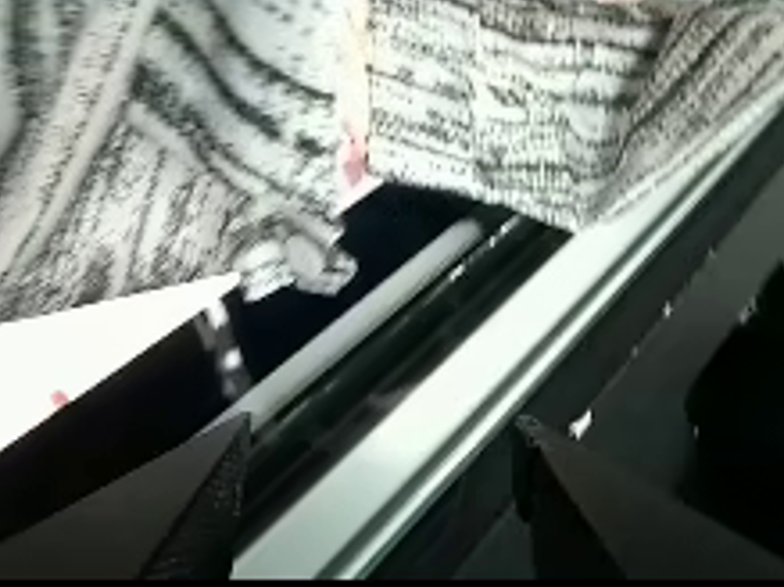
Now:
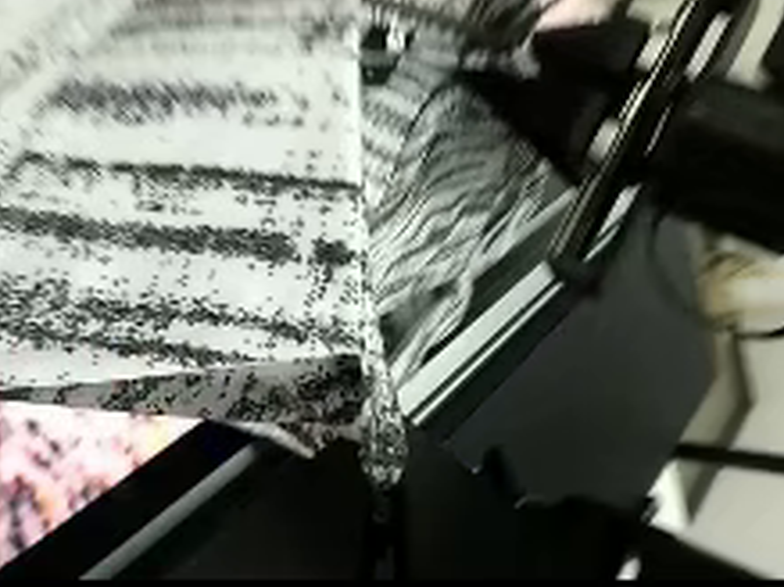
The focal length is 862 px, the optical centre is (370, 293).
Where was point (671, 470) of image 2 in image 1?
out of view
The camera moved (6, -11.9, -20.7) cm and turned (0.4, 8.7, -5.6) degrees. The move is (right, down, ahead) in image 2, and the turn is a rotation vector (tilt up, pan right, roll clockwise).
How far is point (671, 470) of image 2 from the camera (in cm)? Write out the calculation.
Same point in image 1: out of view, so can't triangulate
Estimated depth ≈ 99.0 cm
